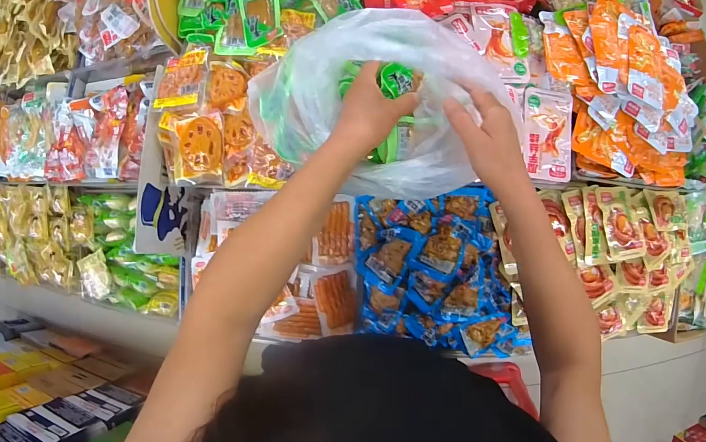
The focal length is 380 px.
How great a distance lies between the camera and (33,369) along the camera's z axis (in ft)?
3.546

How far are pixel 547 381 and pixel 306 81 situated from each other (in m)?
0.421

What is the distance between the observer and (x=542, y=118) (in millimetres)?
463

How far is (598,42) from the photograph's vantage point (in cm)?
39.7

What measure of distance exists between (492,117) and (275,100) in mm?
255

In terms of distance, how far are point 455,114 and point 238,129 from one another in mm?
293

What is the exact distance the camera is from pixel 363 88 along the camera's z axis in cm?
38.8

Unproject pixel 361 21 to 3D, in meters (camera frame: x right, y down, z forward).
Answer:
(0.011, -0.213, 0.365)

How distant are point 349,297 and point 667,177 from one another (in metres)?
0.545

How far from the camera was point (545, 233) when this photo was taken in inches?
13.14

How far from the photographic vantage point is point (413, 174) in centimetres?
40.8

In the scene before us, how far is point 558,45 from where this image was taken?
0.432 metres

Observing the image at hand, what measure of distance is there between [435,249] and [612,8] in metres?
0.459

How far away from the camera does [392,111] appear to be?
1.292 ft

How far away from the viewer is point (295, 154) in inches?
17.56

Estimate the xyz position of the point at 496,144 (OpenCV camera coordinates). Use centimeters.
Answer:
(13.7, -7.0, 33.6)

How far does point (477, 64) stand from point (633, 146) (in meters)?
0.306

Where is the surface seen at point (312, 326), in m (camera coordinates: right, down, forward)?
(-0.062, 0.167, 0.581)
